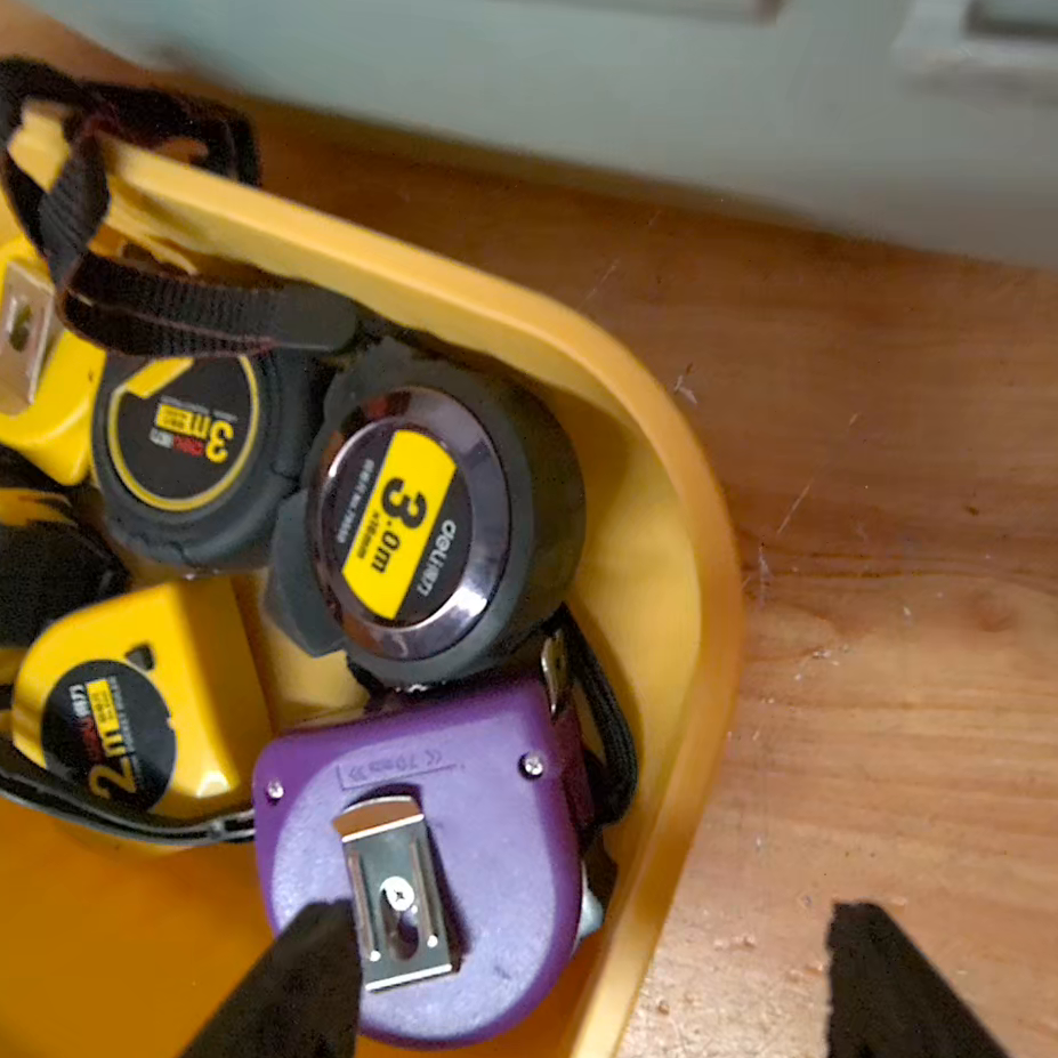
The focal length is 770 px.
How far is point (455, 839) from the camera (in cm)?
15.1
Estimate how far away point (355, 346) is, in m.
0.161
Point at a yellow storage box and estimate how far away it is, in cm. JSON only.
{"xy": [25, 961], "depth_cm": 16.5}
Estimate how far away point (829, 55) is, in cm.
8.7
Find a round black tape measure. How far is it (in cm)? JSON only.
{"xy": [428, 538], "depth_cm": 14.9}
